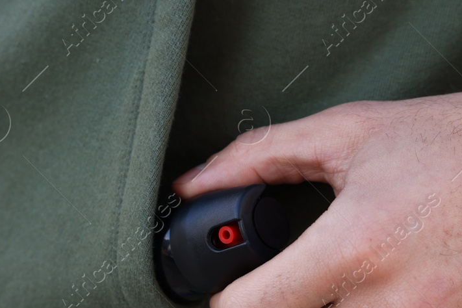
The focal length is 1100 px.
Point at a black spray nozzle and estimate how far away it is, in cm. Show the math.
Pixel: (232, 235)
Endpoints: (158, 272), (328, 187)
Apparent span = √((328 - 158)² + (272 - 187)²) = 190 px
Real span ≈ 4.8 cm
Distance from the camera = focal length · real span / apparent span = 1100 · 4.8 / 190 = 27.8 cm
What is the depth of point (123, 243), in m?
0.282
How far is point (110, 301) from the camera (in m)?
0.293
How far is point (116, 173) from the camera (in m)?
0.287
